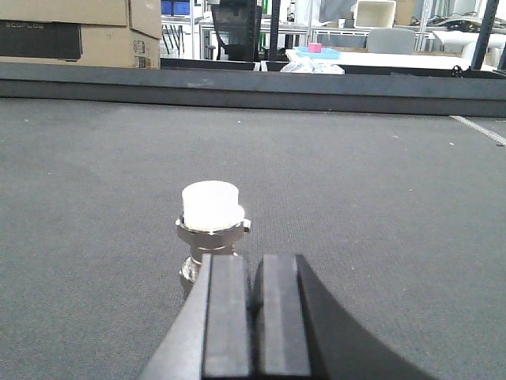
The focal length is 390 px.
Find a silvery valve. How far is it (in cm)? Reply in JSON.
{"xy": [211, 223], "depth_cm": 24.1}
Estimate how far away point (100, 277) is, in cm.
33.6
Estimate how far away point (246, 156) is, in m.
0.61
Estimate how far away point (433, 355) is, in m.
0.27
